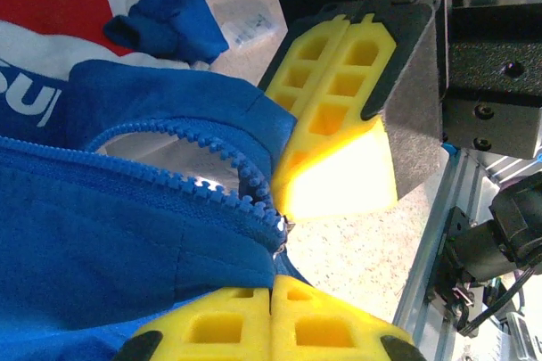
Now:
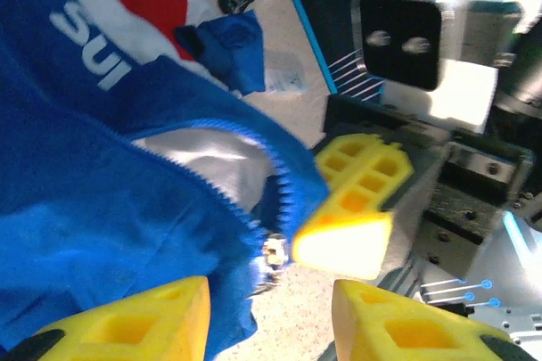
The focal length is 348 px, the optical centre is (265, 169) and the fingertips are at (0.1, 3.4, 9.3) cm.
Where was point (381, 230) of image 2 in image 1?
[375, 143]
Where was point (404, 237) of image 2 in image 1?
[421, 138]
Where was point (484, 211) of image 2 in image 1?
[532, 57]
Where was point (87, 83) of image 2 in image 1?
[25, 127]
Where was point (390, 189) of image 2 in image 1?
[370, 84]
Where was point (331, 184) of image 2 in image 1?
[295, 109]
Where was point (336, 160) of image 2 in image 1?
[298, 73]
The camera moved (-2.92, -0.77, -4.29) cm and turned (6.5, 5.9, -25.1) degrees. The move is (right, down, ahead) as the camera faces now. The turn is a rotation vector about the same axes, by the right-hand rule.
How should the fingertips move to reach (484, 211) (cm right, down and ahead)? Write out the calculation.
In image 1: (532, 57)
Lens distortion: small
Corrected for the turn = (532, 57) rotated by (-6.5, -5.9, 25.1) degrees = (489, 209)
Disparity in x = 489 - 484 = 5 px, too small to triangulate
Estimated depth ≈ 15.7 cm
Right of the camera = (x - centre x) × depth / focal length = (484 - 265) × 15.7 / 348 = 9.9 cm
Down from the camera = (y - centre y) × depth / focal length = (211 - 169) × 15.7 / 348 = 1.9 cm
Offset = (right, down, depth) - fingertips = (9.9, 1.9, 15.7) - (0.1, 3.4, 9.3) = (9.8, -1.5, 6.4) cm
Is that point where the fingertips would close? no
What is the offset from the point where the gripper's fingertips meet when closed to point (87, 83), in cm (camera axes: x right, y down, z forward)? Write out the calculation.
In image 1: (25, 127)
Lens distortion: small
Corrected for the turn = (25, 127) rotated by (-6.5, -5.9, 25.1) degrees = (11, 53)
Disparity in x = 11 - 87 = -76 px
Pixels from centre = 11 - 265 = -254 px
Depth = (focal length × move right - pixels from centre × move ahead) / disparity = (348 × (-2.92) - (-254) × (-4.29)) / (-76) = (-1016.16 - 1089.66) / (-76) = -2105.82 / (-76) = 27.7 cm
Right of the camera ≈ -14.3 cm
Down from the camera ≈ -7.0 cm
Offset = (right, down, depth) - fingertips = (-14.3, -7.0, 27.7) - (0.1, 3.4, 9.3) = (-14.4, -10.4, 18.4) cm
Is that point where the fingertips would close? no
